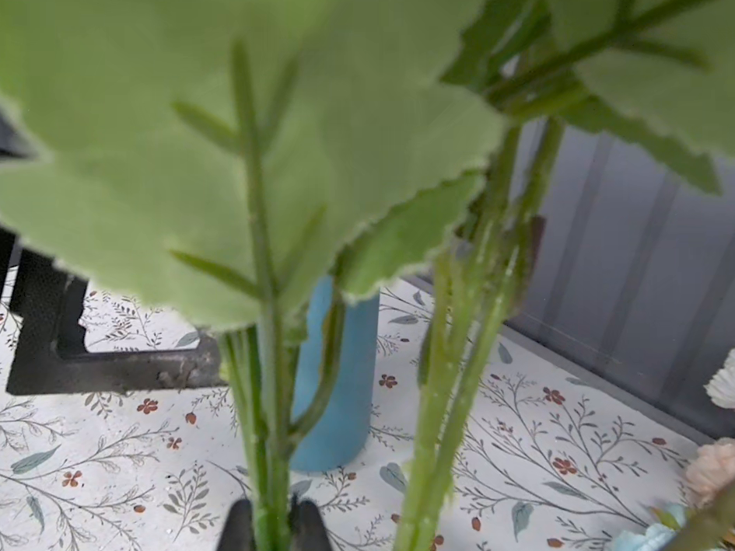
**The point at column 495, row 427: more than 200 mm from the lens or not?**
Yes.

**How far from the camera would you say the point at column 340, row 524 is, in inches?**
Relative to the camera, the point at column 340, row 524 sits at a depth of 14.6 in.

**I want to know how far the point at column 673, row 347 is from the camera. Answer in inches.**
The point at column 673, row 347 appears at a camera distance of 20.7 in.

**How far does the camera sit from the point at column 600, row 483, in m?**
The z-distance from the camera to the point at column 600, row 483 is 0.440 m.

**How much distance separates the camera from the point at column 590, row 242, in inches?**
Along the camera's viewing axis, the point at column 590, row 242 is 21.2 in out.

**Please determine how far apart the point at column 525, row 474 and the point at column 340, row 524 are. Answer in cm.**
Measured in 3D, the distance from the point at column 525, row 474 to the point at column 340, row 524 is 15.1 cm.

